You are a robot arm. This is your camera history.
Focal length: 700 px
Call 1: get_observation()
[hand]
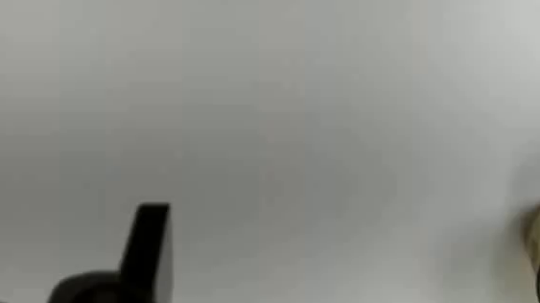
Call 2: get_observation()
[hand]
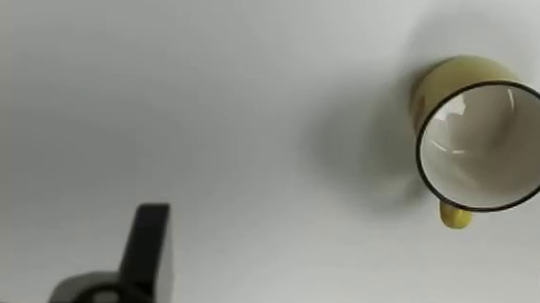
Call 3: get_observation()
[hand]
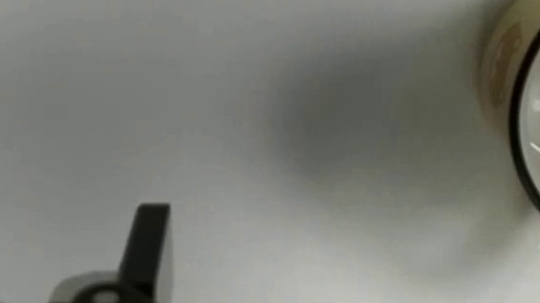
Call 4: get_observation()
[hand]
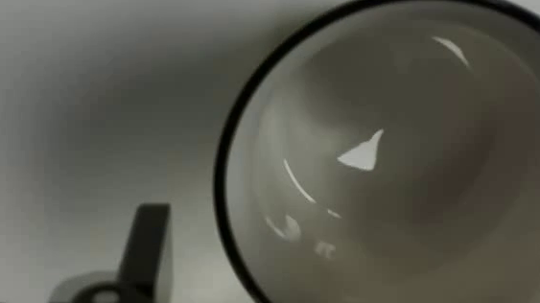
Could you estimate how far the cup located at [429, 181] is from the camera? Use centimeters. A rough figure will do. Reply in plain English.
It's about 25 cm away.
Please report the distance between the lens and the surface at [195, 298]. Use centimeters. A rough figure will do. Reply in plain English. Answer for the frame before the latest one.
I'd estimate 33 cm.
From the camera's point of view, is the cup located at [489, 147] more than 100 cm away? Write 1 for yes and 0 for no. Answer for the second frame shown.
0
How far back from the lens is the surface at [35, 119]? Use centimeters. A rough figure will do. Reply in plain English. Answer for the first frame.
The camera is 64 cm from the surface at [35, 119].
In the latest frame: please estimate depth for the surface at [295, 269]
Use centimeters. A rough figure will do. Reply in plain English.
Somewhere near 21 cm.
